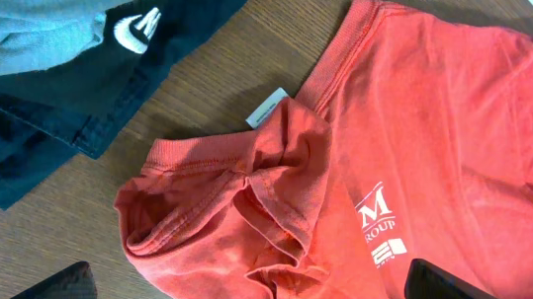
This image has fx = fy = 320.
(1) What's the forward offset of the T-shirt at (398, 168) from the fingertips along the tool axis? No need to be exact.
Solution: Approximately 16 cm
(2) Along the gripper frame's vertical axis, how far is the grey garment at (13, 30) from where the gripper points? No need to be exact.
Solution: Up 7 cm
(3) What's the distance between the gripper's fingertips and the dark garment at (9, 137)? No need to be exact.
Solution: Approximately 14 cm
(4) How far laterally do the gripper fingers have to travel to be aligned with the T-shirt at (398, 168)? No need to be exact.
Solution: Right 12 cm
